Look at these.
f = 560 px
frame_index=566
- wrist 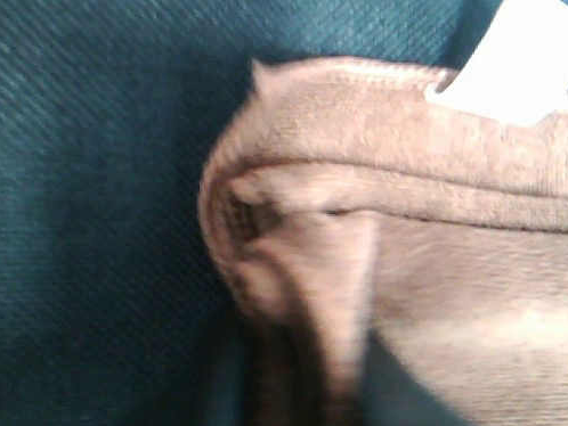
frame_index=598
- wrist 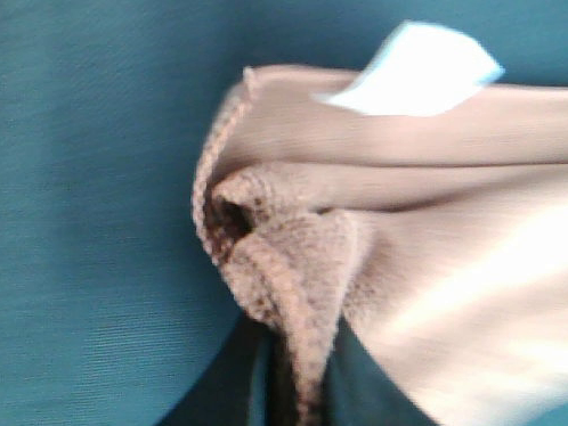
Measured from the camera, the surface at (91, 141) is 0.21 metres away.
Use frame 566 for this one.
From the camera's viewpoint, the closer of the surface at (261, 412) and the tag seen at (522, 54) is the surface at (261, 412).
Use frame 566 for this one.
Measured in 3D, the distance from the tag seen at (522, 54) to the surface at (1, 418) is 0.13 metres.
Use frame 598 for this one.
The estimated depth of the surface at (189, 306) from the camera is 0.22 metres.
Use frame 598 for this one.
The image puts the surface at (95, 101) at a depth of 0.21 metres.
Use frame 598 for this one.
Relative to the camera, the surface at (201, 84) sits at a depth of 0.21 metres.
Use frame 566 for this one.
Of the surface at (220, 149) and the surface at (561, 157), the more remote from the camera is the surface at (561, 157).
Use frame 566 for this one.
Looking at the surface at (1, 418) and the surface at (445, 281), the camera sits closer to the surface at (1, 418).
